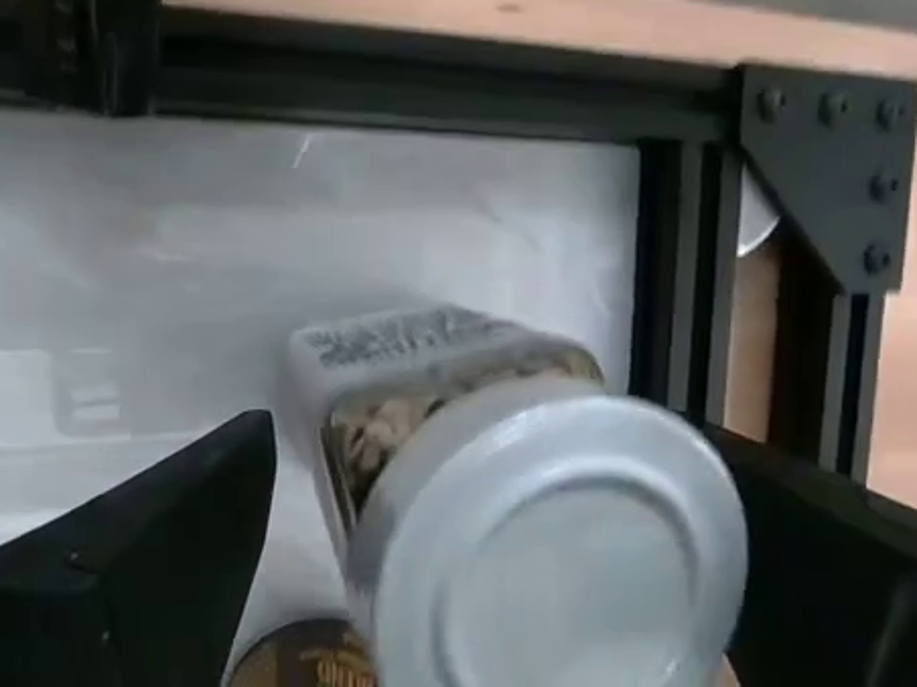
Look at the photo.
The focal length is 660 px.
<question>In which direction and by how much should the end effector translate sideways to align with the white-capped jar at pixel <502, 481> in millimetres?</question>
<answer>2mm right.</answer>
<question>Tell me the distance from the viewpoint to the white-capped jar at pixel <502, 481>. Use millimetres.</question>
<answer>About 84mm.</answer>
